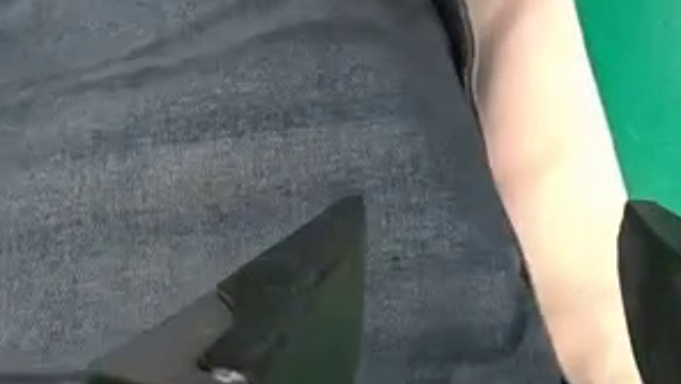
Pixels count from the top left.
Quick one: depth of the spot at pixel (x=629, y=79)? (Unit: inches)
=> 10.7 inches.
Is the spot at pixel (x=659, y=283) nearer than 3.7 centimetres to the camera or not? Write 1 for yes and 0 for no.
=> 0
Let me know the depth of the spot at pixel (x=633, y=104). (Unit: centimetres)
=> 26.9 centimetres.
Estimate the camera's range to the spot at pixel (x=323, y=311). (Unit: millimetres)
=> 82 millimetres.
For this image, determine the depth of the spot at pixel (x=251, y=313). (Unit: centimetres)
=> 7.3 centimetres.
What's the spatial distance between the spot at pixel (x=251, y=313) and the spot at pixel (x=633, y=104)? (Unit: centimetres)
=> 23.3 centimetres.
